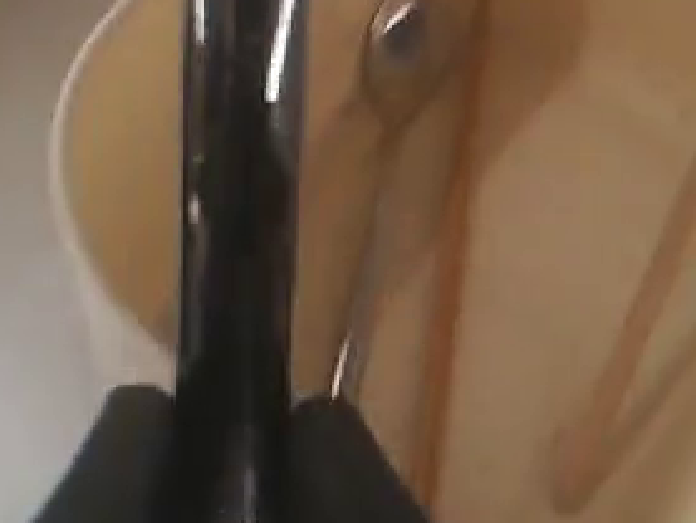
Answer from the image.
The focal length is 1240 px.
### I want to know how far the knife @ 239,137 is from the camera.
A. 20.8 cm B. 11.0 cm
B. 11.0 cm

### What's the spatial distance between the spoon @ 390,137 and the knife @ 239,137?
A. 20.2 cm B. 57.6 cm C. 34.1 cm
C. 34.1 cm

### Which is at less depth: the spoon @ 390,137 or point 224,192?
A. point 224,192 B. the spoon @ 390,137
A. point 224,192

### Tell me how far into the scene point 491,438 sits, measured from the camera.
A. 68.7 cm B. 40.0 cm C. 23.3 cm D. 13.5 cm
B. 40.0 cm

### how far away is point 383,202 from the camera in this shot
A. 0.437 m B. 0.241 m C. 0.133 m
A. 0.437 m

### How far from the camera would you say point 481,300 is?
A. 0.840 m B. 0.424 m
B. 0.424 m

